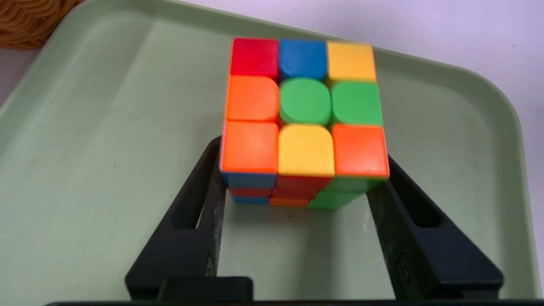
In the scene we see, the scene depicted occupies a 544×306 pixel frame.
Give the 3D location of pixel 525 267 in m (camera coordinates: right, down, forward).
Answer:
(0.123, 0.055, 0.131)

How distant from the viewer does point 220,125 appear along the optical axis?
154 mm

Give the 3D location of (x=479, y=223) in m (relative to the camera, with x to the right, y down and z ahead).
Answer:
(0.109, 0.036, 0.142)

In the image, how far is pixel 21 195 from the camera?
0.133 metres

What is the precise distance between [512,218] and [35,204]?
9.51 inches

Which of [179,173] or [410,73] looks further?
[410,73]

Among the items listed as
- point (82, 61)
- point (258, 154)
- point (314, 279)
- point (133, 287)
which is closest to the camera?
point (133, 287)

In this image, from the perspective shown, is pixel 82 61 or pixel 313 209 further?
pixel 82 61

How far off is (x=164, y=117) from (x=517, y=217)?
0.641ft

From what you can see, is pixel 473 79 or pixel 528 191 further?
pixel 473 79

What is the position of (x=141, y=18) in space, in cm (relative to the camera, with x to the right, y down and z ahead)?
(-8.6, -8.9, 17.8)

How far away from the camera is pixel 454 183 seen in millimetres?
149

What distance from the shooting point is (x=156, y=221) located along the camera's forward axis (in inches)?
5.23

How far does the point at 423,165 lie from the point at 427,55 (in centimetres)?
8.2

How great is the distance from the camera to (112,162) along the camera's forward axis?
0.142 meters

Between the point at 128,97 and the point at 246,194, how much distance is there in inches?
3.77

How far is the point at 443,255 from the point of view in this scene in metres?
0.075

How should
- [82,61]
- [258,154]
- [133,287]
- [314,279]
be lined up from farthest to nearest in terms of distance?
[82,61] > [314,279] > [258,154] > [133,287]

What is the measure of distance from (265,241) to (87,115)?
12.0 cm

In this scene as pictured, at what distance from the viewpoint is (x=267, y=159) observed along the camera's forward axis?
8.9cm

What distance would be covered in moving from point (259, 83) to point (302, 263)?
0.280ft

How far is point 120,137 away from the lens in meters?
0.147

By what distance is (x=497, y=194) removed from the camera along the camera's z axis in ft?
0.488
